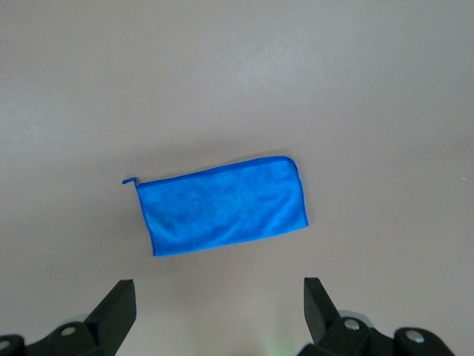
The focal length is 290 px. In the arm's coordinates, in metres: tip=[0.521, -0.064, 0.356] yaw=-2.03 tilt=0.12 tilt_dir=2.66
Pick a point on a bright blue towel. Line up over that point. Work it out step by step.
Bright blue towel: at (249, 200)
Going straight down, the gripper lands at: (231, 164)
Gap right in the picture ≈ 0.032 m
Gap up in the picture ≈ -0.067 m
Picture right, in the arm's axes = (cos(yaw), sin(yaw)) = (cos(-2.03), sin(-2.03)) = (-0.443, -0.896)
Picture up, in the arm's axes = (-sin(yaw), cos(yaw)) = (0.896, -0.443)
Move = gap right · picture right + gap up · picture up = 0.032 · (-0.443, -0.896) + (-0.067) · (0.896, -0.443) = (-0.074, 0.001) m
Goal = tip + move = (0.521, -0.064) + (-0.074, 0.001) = (0.447, -0.063) m
Distance to move = √((-0.074)² + 0.001²) = 0.074 m
Lined up before the move (within 0.02 m)? 0.074 ≥ 0.02, so no
